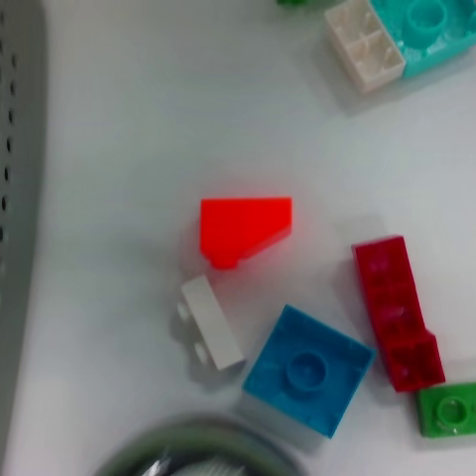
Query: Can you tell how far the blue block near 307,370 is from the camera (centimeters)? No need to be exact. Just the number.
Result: 19
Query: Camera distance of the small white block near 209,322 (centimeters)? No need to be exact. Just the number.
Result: 20
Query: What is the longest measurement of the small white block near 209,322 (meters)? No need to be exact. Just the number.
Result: 0.03
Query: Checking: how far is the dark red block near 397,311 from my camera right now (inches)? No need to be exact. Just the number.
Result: 8
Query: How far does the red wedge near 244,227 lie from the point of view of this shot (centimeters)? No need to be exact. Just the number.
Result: 20
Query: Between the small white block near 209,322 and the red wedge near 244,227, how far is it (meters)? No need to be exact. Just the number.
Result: 0.03
